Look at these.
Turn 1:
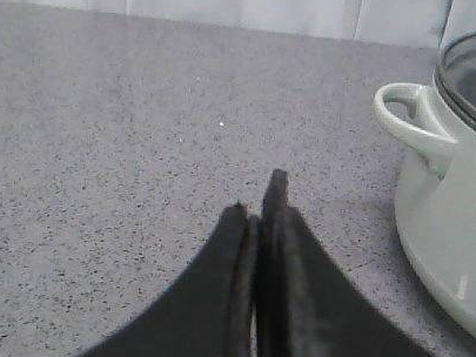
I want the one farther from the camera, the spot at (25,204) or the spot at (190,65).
The more distant is the spot at (190,65).
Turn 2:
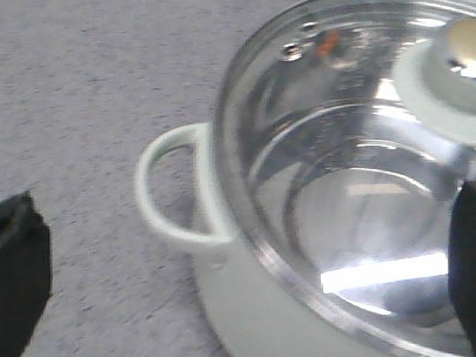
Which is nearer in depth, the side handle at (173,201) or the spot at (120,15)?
Should be the side handle at (173,201).
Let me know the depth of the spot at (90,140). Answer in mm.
Approximately 454 millimetres.
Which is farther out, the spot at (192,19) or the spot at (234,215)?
Farther: the spot at (192,19)
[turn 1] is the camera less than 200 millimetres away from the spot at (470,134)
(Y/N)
N
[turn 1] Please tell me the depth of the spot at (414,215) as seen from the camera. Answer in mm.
361 millimetres.
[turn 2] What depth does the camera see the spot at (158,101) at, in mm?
Maybe 483 millimetres.
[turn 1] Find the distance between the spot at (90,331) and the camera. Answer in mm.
Somewhere near 350 millimetres.
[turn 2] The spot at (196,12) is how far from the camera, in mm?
About 558 millimetres from the camera.
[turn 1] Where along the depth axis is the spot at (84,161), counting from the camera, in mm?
Close to 495 millimetres.
